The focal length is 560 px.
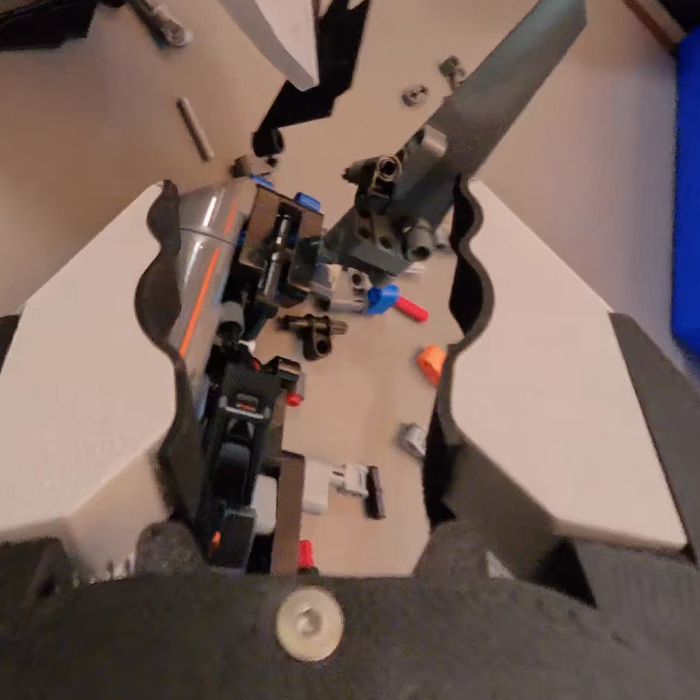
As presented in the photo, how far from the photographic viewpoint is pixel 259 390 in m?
0.149

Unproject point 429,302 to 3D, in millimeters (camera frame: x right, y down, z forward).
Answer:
(32, -21, 230)

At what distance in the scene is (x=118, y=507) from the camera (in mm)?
69

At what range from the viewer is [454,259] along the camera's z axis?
241 millimetres

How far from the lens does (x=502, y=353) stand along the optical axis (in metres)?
0.086

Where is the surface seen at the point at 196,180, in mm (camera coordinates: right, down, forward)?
(-52, -58, 182)

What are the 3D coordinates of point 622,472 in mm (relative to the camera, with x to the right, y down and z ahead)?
(32, 13, 73)

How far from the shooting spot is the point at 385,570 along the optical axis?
7.88 inches

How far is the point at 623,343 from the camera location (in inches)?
3.50

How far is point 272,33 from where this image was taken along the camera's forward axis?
0.397 feet

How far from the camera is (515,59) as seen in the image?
0.425 ft

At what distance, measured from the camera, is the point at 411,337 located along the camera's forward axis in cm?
22.1

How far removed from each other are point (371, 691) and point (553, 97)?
0.329 meters
